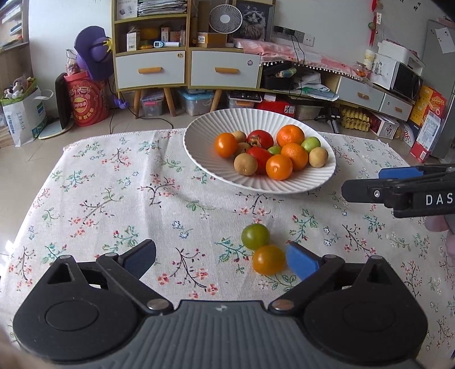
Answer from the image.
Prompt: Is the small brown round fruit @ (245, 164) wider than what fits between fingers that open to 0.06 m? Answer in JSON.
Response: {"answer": false}

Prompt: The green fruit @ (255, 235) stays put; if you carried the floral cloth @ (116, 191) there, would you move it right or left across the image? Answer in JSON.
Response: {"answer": "right"}

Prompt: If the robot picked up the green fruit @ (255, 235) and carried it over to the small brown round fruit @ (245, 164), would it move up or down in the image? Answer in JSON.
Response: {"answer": "up"}

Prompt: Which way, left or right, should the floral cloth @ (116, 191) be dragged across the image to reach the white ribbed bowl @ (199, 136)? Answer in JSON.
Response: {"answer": "right"}

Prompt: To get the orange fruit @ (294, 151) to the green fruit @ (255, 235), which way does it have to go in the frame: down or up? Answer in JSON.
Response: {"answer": "down"}

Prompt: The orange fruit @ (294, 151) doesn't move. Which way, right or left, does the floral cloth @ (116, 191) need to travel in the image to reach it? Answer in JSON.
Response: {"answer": "right"}

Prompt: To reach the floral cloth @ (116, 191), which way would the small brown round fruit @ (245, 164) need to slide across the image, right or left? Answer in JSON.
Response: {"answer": "left"}

